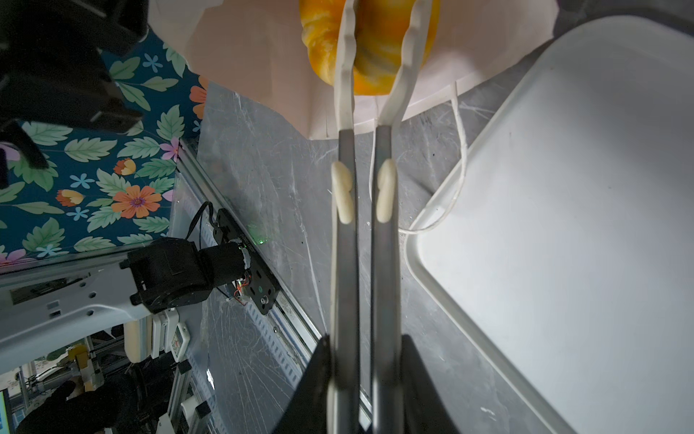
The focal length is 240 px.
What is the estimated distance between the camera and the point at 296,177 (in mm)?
345

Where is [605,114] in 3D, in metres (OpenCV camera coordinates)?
(0.156, -0.058, 0.157)

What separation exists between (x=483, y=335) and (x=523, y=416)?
0.231ft

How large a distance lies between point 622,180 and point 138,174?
783mm

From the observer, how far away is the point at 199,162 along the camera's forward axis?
523mm

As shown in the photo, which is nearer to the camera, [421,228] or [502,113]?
[502,113]

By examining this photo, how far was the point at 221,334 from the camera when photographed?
539 millimetres

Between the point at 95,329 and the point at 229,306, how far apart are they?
0.737 feet

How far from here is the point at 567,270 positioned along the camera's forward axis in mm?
178

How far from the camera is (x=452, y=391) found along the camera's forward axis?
24.6 cm

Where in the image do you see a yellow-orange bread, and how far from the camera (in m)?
[378,45], 0.125 m

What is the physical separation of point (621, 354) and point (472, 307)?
0.095 meters

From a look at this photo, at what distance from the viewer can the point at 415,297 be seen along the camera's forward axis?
10.11 inches

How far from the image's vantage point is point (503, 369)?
0.676 ft

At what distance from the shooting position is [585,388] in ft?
0.591

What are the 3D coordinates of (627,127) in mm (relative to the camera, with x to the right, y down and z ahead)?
(165, -48, 152)

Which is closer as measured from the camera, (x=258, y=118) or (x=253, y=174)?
(x=258, y=118)

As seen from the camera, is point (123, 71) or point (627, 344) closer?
point (627, 344)
